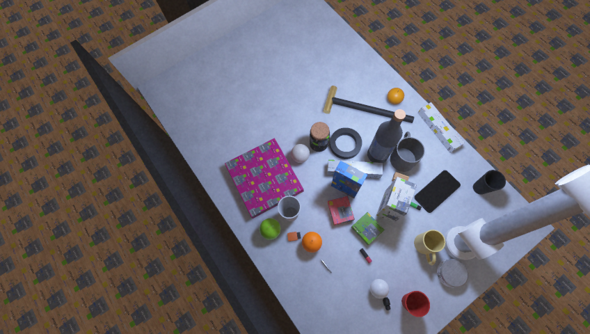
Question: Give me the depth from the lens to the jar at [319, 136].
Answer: Approx. 108.3cm

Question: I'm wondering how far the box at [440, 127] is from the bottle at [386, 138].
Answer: Approx. 30.8cm

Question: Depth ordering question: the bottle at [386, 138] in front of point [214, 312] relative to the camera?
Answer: Yes

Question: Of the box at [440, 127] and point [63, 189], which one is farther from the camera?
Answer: Point [63, 189]

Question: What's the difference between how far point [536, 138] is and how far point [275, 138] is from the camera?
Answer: Approx. 87.6cm

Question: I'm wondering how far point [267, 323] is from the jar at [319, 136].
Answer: Approx. 58.5cm

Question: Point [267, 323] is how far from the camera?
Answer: Approx. 90.3cm

